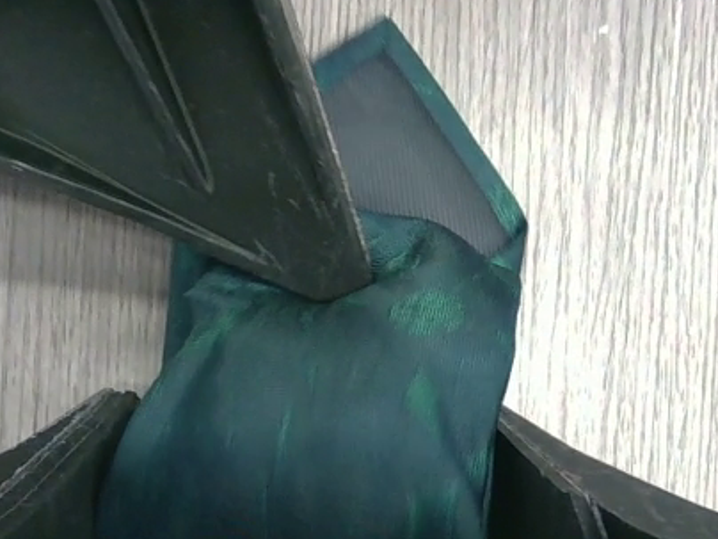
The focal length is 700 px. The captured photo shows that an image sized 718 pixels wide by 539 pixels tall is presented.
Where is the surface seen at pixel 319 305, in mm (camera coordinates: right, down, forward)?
(-8, 7, 131)

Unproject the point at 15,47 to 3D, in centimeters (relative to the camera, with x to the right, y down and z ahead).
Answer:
(-5.4, -3.5, 10.8)

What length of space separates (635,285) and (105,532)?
0.430ft

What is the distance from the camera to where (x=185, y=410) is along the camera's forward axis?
115 millimetres

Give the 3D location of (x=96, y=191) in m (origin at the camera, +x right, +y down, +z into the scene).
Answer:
(-0.045, -0.013, 0.119)

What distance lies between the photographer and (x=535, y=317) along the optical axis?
0.554 feet

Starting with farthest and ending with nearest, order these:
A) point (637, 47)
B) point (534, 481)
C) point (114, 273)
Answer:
point (637, 47) → point (114, 273) → point (534, 481)

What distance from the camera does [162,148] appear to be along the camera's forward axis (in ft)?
0.388

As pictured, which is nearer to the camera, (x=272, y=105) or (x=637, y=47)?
(x=272, y=105)

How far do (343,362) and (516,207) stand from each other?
70mm

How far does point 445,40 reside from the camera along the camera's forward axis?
173 millimetres

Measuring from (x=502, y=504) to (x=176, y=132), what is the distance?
0.084m

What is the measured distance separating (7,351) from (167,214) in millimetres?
61

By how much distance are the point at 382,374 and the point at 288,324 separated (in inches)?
0.78

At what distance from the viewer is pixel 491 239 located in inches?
6.56

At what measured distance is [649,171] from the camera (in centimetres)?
17.6

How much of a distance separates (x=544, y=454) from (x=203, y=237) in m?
0.069

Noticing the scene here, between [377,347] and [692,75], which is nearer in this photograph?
[377,347]

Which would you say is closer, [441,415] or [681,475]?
[441,415]

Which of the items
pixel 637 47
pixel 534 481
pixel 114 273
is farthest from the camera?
pixel 637 47

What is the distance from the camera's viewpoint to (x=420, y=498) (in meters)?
0.111

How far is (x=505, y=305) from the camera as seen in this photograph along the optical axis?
13.1 cm

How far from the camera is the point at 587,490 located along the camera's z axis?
0.299 feet
